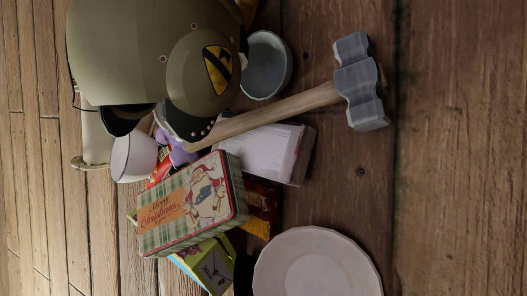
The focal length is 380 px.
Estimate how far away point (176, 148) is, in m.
0.702
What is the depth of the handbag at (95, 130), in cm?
82.0
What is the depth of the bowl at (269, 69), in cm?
59.4
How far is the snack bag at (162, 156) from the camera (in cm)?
80.7
